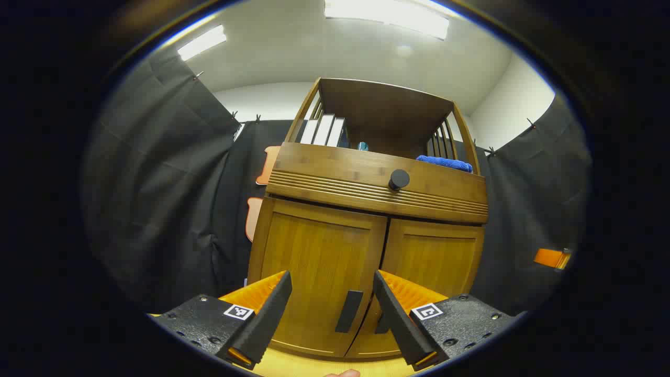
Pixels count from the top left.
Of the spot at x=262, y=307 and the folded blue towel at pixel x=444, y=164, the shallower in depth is the spot at x=262, y=307.
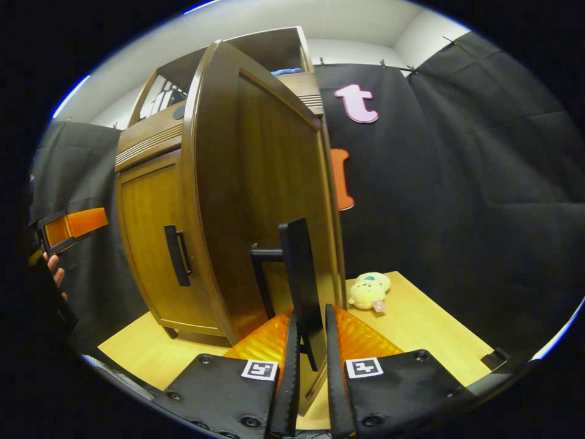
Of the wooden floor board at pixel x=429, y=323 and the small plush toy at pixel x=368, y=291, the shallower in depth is the wooden floor board.
